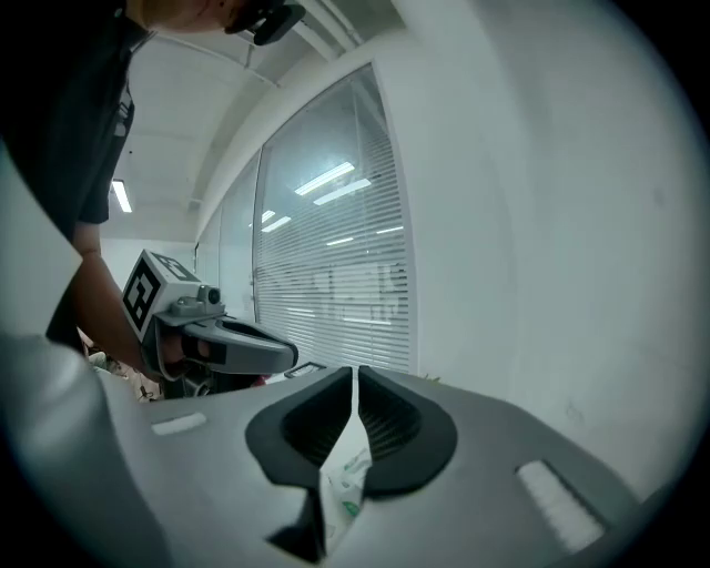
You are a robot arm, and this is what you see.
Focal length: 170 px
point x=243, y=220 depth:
1299 millimeters
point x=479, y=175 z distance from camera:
395 millimeters
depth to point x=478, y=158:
387 millimeters
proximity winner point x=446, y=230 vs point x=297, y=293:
Point x=446, y=230
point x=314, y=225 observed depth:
802 millimeters
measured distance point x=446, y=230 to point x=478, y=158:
270 millimeters
